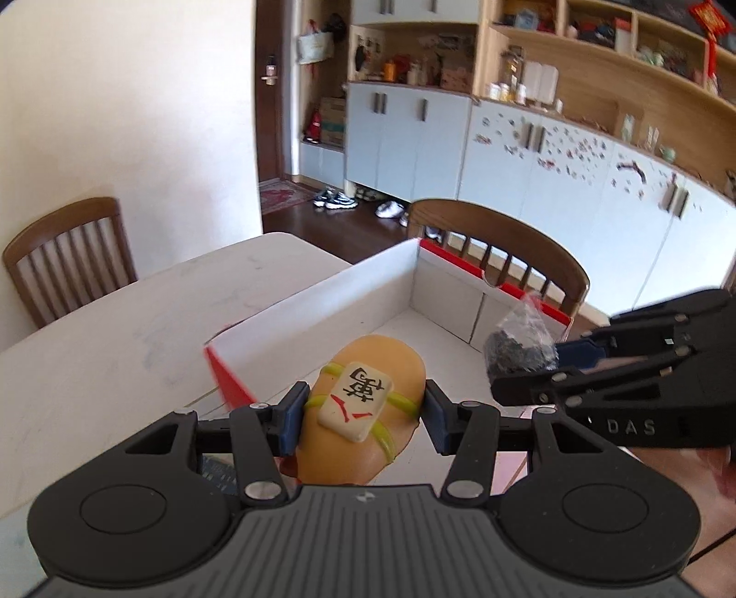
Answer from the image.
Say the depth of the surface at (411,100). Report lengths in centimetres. Somewhere near 190.3 cm.
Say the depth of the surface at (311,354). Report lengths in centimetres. Somewhere near 36.3 cm.
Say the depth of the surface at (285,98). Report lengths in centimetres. Somewhere near 260.3 cm.
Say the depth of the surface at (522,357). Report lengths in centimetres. Somewhere near 17.9 cm.
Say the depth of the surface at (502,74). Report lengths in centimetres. Somewhere near 162.0 cm.
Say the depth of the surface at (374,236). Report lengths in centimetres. Somewhere near 232.0 cm.
